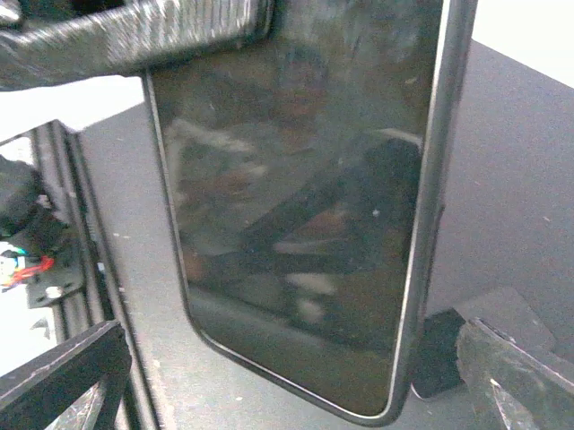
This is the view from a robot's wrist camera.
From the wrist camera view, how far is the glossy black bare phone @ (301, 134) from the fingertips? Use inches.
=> 2.2 inches.
